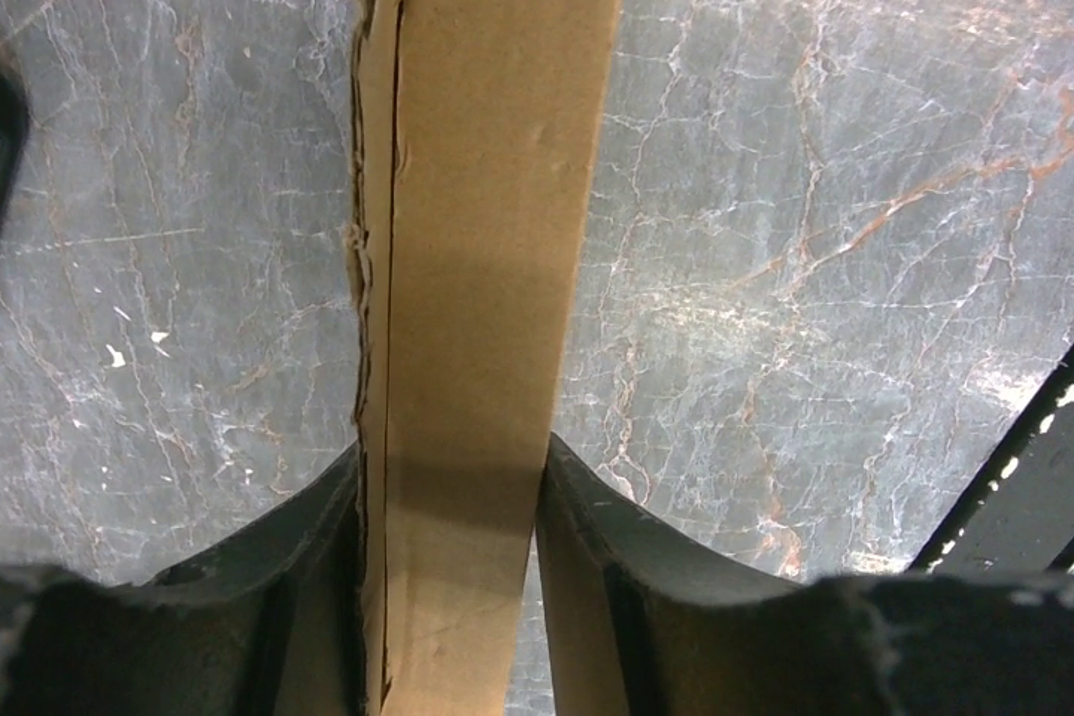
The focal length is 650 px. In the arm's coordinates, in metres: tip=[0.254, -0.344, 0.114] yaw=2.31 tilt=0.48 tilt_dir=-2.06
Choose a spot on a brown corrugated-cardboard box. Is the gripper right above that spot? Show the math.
Brown corrugated-cardboard box: pixel (481, 70)
Going straight down, the gripper lands at: (458, 440)
Error right in the image ≈ 0.009 m
Error up in the image ≈ 0.078 m
Image right, in the arm's axes = (cos(yaw), sin(yaw)) = (cos(2.31), sin(2.31)) = (-0.674, 0.739)
Image up, in the arm's axes = (-sin(yaw), cos(yaw)) = (-0.739, -0.674)
Move = error right × image right + error up × image up = 0.009 × (-0.674, 0.739) + 0.078 × (-0.739, -0.674) = (-0.064, -0.046) m
Target = tip + move = (0.254, -0.344) + (-0.064, -0.046) = (0.190, -0.390) m
Distance to move = √((-0.064)² + (-0.046)²) = 0.079 m
Lined up (within 0.02 m)? 0.079 ≥ 0.02, so no
